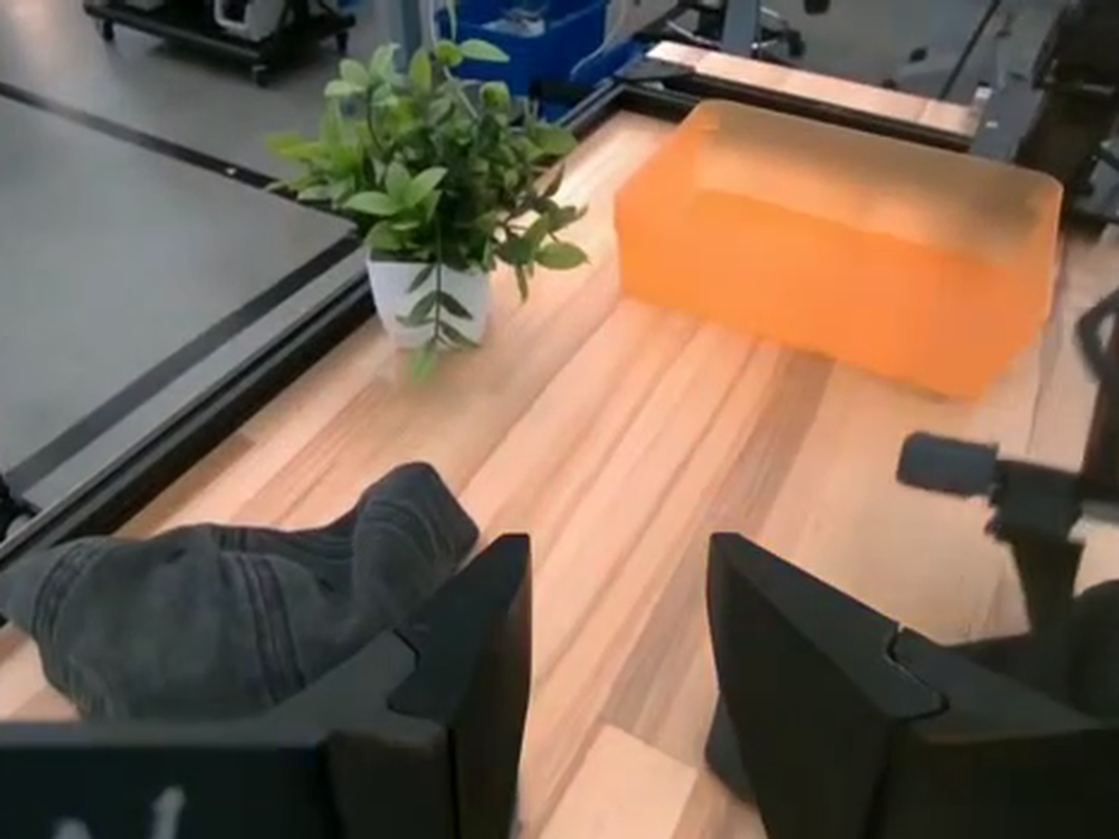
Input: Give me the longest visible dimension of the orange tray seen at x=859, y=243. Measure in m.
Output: Looks like 0.25 metres.
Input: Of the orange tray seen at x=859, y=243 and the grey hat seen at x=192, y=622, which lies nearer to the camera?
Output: The grey hat is closest.
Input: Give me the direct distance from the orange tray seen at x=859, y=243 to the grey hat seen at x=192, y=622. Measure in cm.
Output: The distance is about 37 centimetres.
